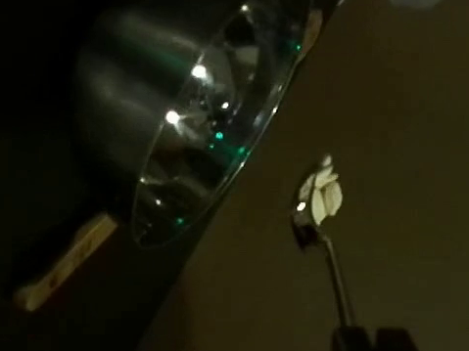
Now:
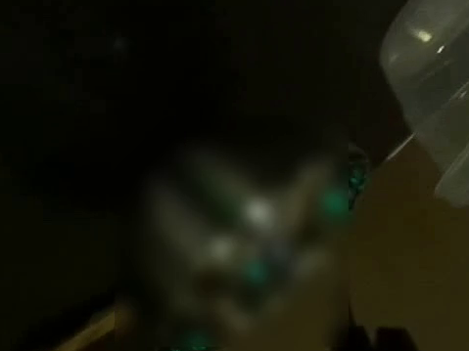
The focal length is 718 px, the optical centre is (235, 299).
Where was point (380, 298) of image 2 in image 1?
[368, 153]
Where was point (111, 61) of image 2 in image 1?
out of view
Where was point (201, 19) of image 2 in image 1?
out of view
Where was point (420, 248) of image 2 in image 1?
[396, 90]
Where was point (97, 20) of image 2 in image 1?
out of view
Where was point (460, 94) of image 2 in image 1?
out of view
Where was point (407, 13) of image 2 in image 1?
out of view
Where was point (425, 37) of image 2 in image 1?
out of view
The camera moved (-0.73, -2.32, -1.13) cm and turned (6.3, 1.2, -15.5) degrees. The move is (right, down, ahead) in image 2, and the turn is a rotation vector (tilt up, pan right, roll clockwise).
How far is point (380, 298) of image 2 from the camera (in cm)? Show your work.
Same point in image 1: (368, 153)
Lens distortion: small
With the camera's turn undone = (368, 153) rotated by (-6.3, -1.2, 15.5) degrees = (374, 271)
Parallax in y = 271 - 298 = -27 px
Pixels from centre = 271 - 299 = -28 px
Depth = (focal length * move down - pixels from centre * move ahead) / parallax = (718 * (-2.32) - (-28) * (-1.13)) / (-27) = (-1665.76 - 31.64) / (-27) = -1697.4 / (-27) = 62.9 cm
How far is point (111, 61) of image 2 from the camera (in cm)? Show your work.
Same point in image 1: out of view, so can't triangulate
Depth by eye ~ 21.6 cm
